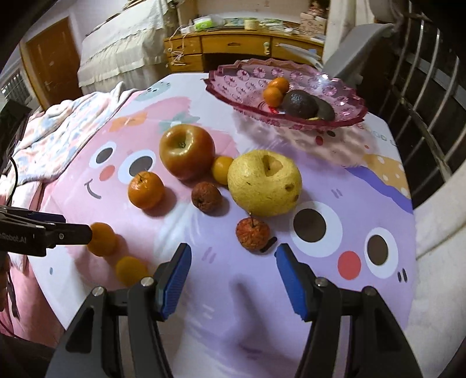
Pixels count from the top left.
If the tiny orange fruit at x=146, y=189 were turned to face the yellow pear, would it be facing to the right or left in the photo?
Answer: right
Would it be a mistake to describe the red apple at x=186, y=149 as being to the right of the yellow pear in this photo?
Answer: yes
